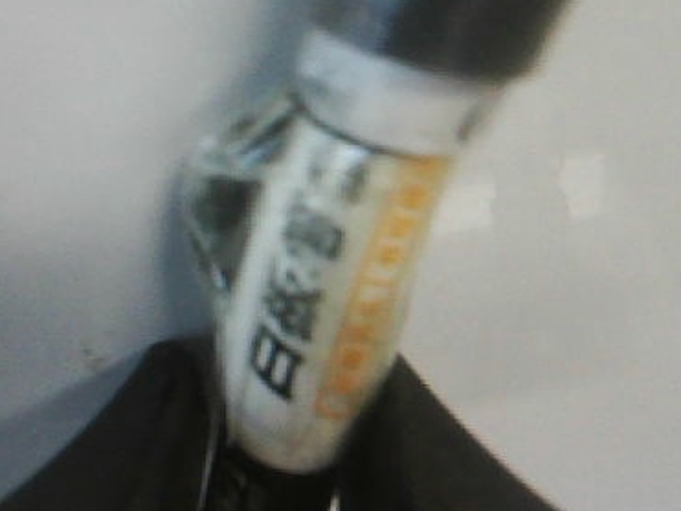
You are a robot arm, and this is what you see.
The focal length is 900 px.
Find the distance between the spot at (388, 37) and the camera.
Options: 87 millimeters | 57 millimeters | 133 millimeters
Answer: 87 millimeters
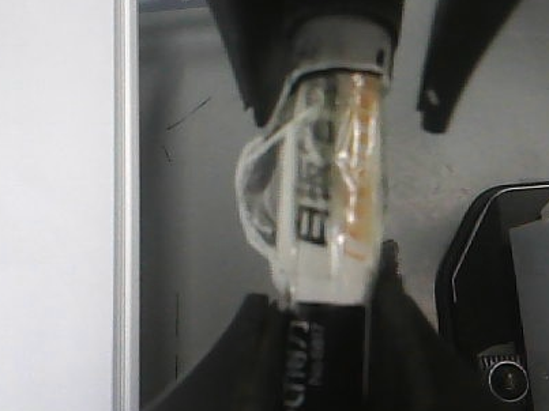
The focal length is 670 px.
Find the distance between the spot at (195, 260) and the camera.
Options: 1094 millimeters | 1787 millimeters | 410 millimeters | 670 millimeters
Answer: 1094 millimeters
